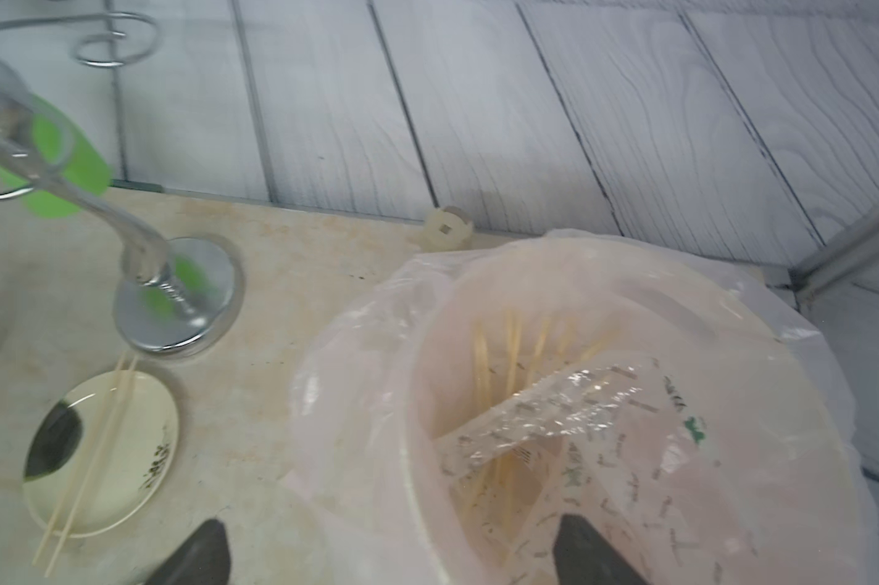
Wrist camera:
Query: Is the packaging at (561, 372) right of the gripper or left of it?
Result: right
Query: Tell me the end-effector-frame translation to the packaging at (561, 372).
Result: 9.2 cm right, 5.7 cm down, 13.0 cm forward
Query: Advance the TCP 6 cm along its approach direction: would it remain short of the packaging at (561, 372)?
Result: yes
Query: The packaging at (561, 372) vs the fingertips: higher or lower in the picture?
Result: higher
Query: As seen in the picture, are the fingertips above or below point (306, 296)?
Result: below
